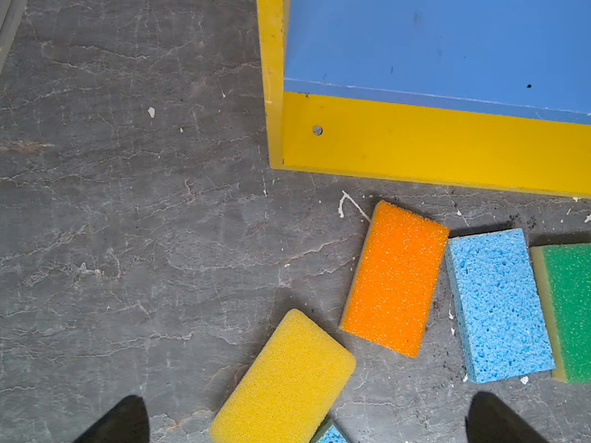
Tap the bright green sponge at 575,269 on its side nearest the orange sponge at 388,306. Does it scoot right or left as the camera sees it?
right
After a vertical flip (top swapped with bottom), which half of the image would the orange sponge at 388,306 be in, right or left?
right
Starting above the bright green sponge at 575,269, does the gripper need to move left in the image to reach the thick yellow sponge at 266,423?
yes
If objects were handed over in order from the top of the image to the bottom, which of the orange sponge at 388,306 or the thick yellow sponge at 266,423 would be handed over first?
the orange sponge
